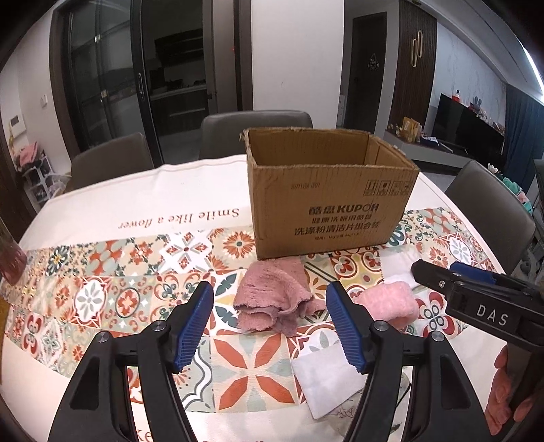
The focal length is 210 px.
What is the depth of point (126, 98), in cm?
99.4
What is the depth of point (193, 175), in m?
0.499
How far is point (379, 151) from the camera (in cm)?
30.9
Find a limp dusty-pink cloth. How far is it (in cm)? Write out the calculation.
Position in the image: (274, 299)
Edges: (233, 302), (314, 294)
Apparent span = √((314 - 233)² + (302 - 294)²) = 81 px
Real span ≈ 9.0 cm
Depth = focal length × real span / apparent span = 210 × 9.0 / 81 = 23.3 cm
